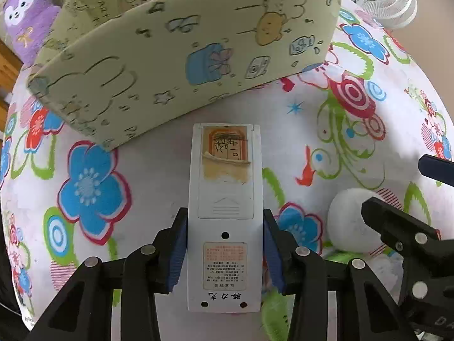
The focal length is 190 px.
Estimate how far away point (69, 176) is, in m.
0.142
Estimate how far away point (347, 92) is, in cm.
15.3
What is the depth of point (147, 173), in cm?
13.9
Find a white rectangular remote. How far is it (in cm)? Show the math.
Position in the image: (225, 208)
Edges: (188, 217), (262, 218)
Size in the image = sqrt((262 - 188)**2 + (218 - 217)**2) = 74 px
True size ~ 4.3 cm
Depth = focal length * true size / size in the image = 190 * 4.3 / 74 = 11.0 cm
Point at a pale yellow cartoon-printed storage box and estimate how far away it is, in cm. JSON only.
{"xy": [183, 29], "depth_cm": 7.4}
